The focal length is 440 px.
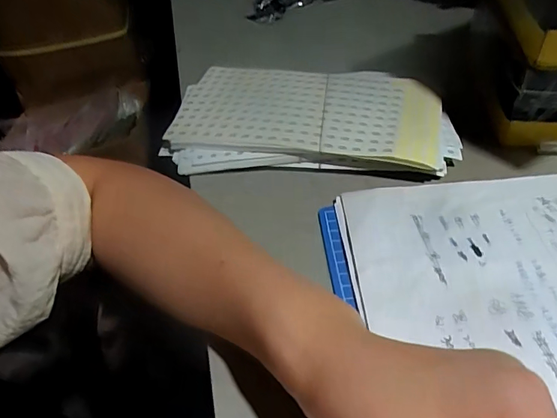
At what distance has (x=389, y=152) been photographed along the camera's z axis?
0.35 m

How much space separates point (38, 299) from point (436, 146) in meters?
0.30

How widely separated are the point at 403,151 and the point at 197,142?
17.4 cm

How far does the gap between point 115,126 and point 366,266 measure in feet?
2.52

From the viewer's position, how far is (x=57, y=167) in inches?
11.44

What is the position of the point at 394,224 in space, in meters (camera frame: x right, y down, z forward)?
(0.084, 0.011, 0.317)

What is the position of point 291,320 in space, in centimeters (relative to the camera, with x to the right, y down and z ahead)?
(0.6, 5.2, 20.4)

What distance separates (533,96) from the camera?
0.34 metres

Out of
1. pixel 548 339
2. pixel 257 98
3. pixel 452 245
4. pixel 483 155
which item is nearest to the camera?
pixel 548 339

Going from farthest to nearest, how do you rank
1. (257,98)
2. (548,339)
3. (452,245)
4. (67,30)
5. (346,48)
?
(67,30)
(346,48)
(257,98)
(452,245)
(548,339)

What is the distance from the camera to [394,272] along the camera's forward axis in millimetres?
293

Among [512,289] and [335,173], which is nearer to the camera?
[512,289]

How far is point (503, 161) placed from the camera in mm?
377

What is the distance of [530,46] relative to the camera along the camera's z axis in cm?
32.9

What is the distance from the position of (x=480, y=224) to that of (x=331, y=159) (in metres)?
0.12

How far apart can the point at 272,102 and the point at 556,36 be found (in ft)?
0.73

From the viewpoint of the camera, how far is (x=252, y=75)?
0.45 metres

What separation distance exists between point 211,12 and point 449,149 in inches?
19.08

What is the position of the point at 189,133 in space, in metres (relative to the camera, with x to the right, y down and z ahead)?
(-0.080, -0.068, 0.393)

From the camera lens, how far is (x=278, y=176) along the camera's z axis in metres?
0.38

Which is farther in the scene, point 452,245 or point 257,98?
point 257,98

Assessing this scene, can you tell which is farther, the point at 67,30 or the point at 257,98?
the point at 67,30

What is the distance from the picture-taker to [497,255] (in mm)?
299
